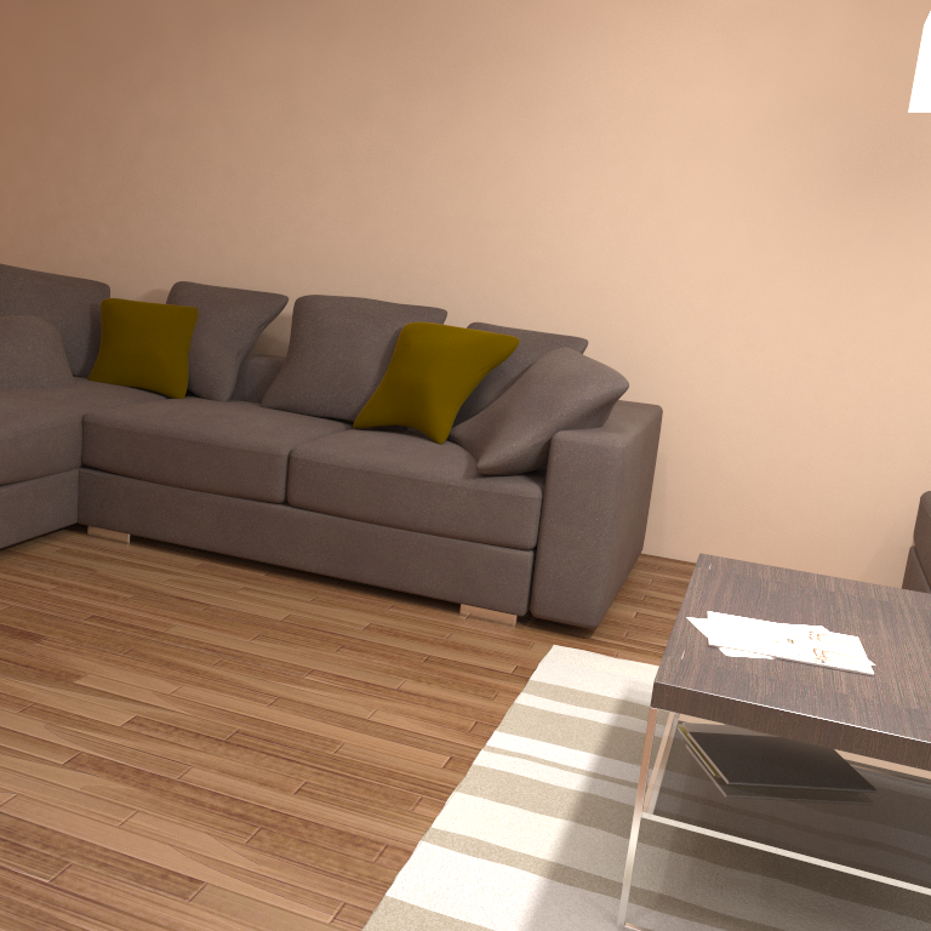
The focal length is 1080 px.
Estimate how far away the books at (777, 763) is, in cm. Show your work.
Opposite edges: (680, 727), (874, 790)
Actual size ~ 46.6 cm
Apparent size = sqrt((874 - 680)**2 + (790 - 727)**2) = 204 px
Distance = focal length * actual size / apparent size = 1080 * 46.6 / 204 = 246.7 cm
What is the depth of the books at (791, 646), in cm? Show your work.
Opposite edges: (699, 631), (866, 654)
Actual size ~ 38.2 cm
Apparent size = sqrt((866 - 699)**2 + (654 - 631)**2) = 169 px
Distance = focal length * actual size / apparent size = 1080 * 38.2 / 169 = 244.1 cm
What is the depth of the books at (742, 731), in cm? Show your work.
Opposite edges: (679, 726), (824, 748)
Actual size ~ 34.5 cm
Apparent size = sqrt((824 - 679)**2 + (748 - 726)**2) = 147 px
Distance = focal length * actual size / apparent size = 1080 * 34.5 / 147 = 253.5 cm
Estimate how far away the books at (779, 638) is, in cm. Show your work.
Opposite edges: (696, 629), (865, 652)
Actual size ~ 38.8 cm
Apparent size = sqrt((865 - 696)**2 + (652 - 629)**2) = 171 px
Distance = focal length * actual size / apparent size = 1080 * 38.8 / 171 = 245.1 cm
